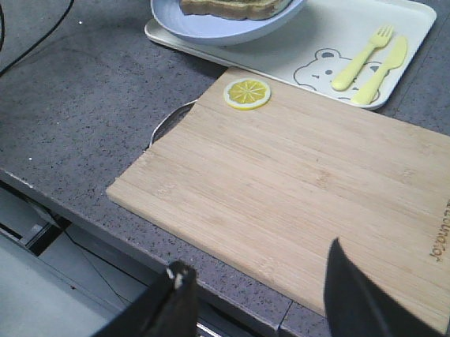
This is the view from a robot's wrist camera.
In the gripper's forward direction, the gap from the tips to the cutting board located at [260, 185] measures 10.4 in.
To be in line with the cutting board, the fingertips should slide 0.2 in to the right.
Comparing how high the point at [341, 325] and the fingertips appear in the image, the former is lower.
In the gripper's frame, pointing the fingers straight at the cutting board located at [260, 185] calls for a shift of 0.2 in to the right and 2.8 in down.
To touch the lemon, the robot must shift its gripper 0.4 in to the left, 0.1 in up and 15.0 in forward.
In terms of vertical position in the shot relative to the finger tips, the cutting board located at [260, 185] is further up.
